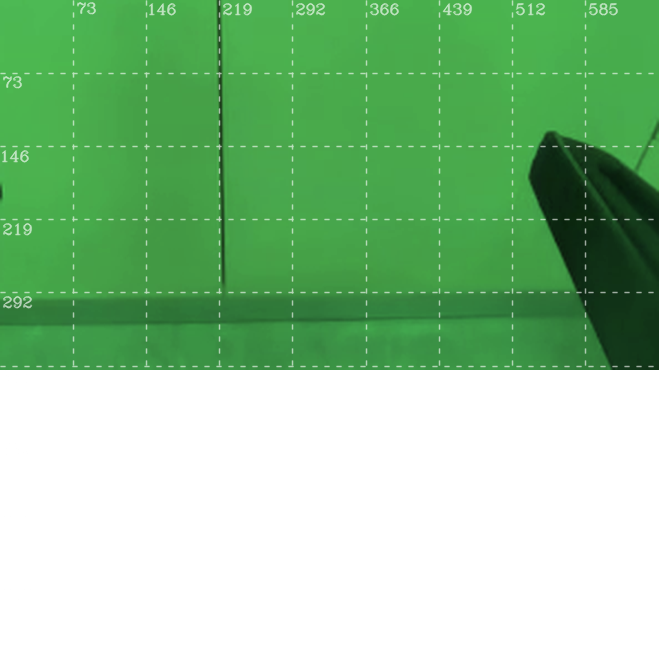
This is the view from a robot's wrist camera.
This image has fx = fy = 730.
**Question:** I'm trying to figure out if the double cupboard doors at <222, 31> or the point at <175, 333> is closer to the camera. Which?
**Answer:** double cupboard doors at <222, 31>

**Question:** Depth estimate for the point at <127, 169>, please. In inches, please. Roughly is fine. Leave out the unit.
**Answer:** 27

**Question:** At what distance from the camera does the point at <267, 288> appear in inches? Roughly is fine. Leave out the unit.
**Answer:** 33

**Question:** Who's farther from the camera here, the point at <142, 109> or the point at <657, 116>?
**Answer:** point at <657, 116>

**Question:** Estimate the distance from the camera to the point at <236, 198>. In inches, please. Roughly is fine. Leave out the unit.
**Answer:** 29

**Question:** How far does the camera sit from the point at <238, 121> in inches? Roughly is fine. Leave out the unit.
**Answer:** 26

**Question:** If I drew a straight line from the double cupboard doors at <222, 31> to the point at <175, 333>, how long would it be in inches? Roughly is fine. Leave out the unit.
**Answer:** 18

